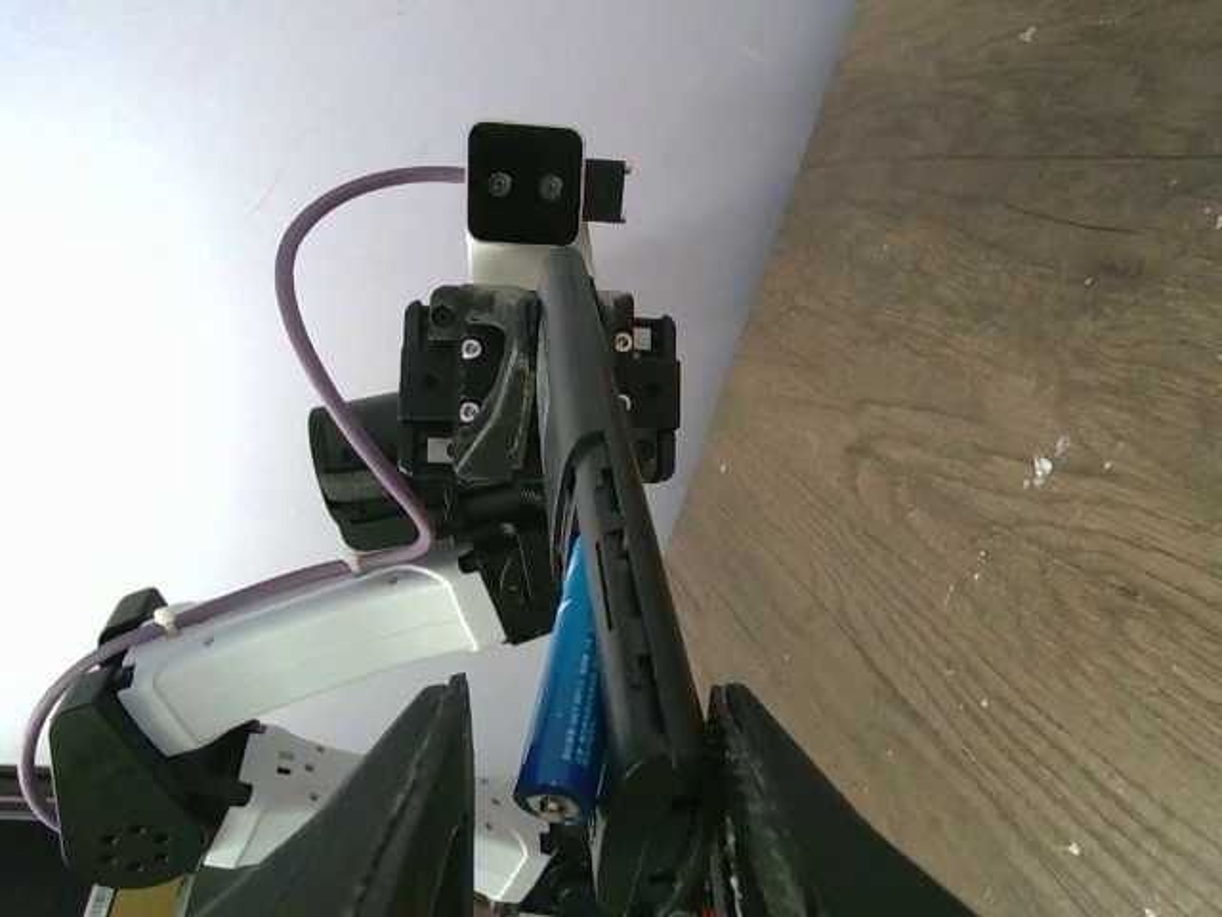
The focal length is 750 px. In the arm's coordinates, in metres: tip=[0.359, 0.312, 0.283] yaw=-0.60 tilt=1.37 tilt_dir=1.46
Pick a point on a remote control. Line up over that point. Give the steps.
Remote control: at (602, 516)
Spot straight below the gripper: (619, 727)
Gap right in the image ≈ 0.006 m (as if seen from straight overhead; perspective puts the point's pixel left of the landing spot)
Gap up in the image ≈ 0.026 m
Image right, in the arm's axes = (cos(yaw), sin(yaw)) = (cos(-0.60), sin(-0.60)) = (0.825, -0.565)
Image up, in the arm's axes = (-sin(yaw), cos(yaw)) = (0.565, 0.825)
Move = gap right × image right + gap up × image up = 0.006 × (0.825, -0.565) + 0.026 × (0.565, 0.825) = (0.020, 0.018) m
New position = tip + move = (0.359, 0.312) + (0.020, 0.018) = (0.379, 0.330) m
Distance to move = √(0.020² + 0.018²) = 0.027 m
Lined up to begin with (within 0.02 m)? 0.027 ≥ 0.02, so no
